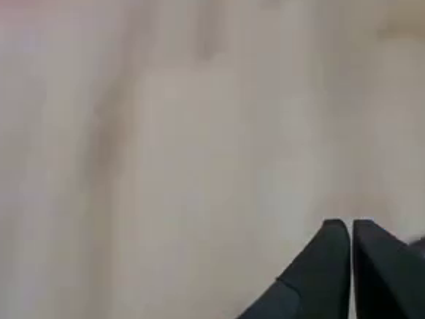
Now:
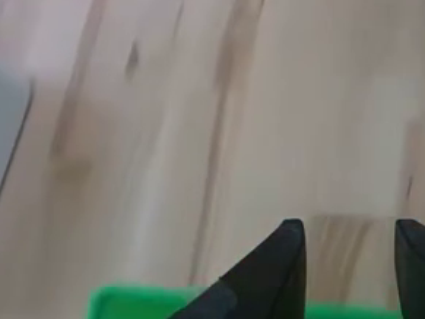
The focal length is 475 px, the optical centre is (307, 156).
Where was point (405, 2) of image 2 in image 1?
[291, 82]
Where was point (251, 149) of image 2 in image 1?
[145, 246]
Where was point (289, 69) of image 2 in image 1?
[178, 153]
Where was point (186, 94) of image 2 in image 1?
[51, 187]
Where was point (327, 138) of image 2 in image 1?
[231, 225]
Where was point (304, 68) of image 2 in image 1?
[195, 151]
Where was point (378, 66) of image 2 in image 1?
[274, 147]
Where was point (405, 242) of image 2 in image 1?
on the gripper
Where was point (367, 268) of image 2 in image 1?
out of view
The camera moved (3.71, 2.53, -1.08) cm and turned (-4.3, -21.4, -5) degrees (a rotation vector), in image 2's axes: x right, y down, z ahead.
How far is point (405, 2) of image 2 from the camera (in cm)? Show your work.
Match in image 1: (291, 82)
Lens distortion: small
Corrected for the turn = (291, 82) rotated by (4.3, 21.4, 5) degrees = (485, 46)
Parallax in x = 485 - 405 = 80 px
Pixels from centre = 485 - 307 = 178 px
Depth = (focal length * move right - pixels from centre * move ahead) / parallax = (475 * 3.71 - 178 * (-1.08)) / 80 = (1762.25 - (-192.24)) / 80 = 1954.49 / 80 = 24.4 cm
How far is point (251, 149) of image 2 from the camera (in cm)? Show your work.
Match in image 1: (145, 246)
Lens distortion: small
Corrected for the turn = (145, 246) rotated by (4.3, 21.4, 5) degrees = (324, 199)
Parallax in x = 324 - 251 = 73 px
Pixels from centre = 324 - 307 = 17 px
Depth = (focal length * move right - pixels from centre * move ahead) / parallax = (475 * 3.71 - 17 * (-1.08)) / 73 = (1762.25 - (-18.36)) / 73 = 1780.61 / 73 = 24.4 cm
